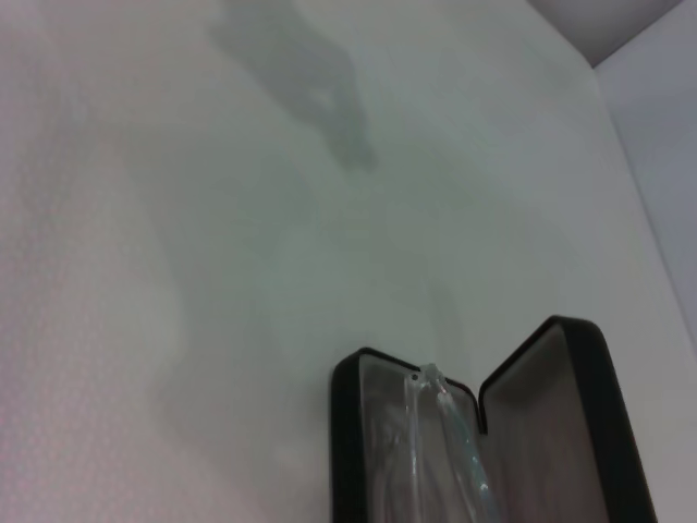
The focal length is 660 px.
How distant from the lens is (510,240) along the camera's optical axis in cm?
38.1

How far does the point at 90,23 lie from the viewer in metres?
0.228

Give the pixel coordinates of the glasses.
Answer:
[448, 418]

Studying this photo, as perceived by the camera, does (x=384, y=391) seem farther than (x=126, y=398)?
Yes

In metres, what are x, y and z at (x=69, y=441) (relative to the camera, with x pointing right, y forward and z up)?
(-0.069, 0.161, -0.043)

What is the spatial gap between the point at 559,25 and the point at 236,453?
63.5 cm

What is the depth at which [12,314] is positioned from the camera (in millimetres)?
165

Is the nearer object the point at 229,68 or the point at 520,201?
the point at 229,68

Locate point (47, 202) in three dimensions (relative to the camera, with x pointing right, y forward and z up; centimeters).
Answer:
(-8.6, 18.5, 1.7)

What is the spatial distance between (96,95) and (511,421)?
7.10 inches

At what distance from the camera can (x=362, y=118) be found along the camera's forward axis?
1.072 feet

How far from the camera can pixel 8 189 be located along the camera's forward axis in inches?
7.05

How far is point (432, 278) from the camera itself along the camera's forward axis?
0.306 metres

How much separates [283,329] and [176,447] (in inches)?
2.32

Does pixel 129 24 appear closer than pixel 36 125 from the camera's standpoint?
No

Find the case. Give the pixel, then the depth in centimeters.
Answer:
[573,376], 20.5 centimeters

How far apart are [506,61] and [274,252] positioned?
35.4cm

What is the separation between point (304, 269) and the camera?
247mm

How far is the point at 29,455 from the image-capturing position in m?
0.153
